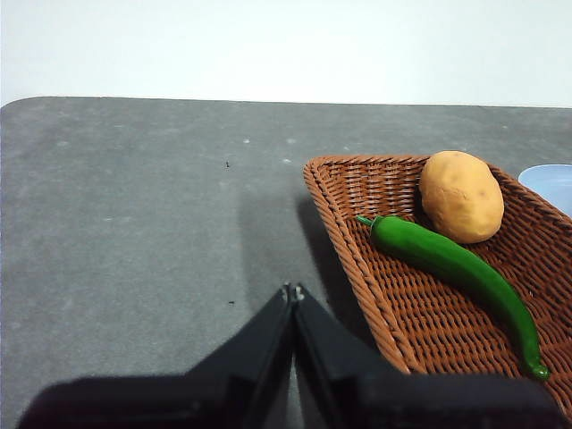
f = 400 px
For the point at (448,28) and the point at (303,340), which is farther from the camera?
The point at (448,28).

Depth estimate for the point at (206,255), please. A rough figure will do. Say it as you would aloud.
Three hundred forty-nine millimetres.

What distance separates the point at (416,226) from the camera? A rough figure will do. Say it as you would aloud.
Three hundred thirty millimetres.

Determine whether the point at (203,63) is positioned farther from the camera than the point at (314,328).
Yes.

How far do you reckon the point at (314,328) is from the point at (416,226)? A rough figure will do. Say it as you would aloud.
Two hundred fifty-two millimetres.

Along the viewing direction, how far away is the point at (221,29)? A rough figure will do. Say it as you would aloud.
Six hundred seventy-one millimetres.

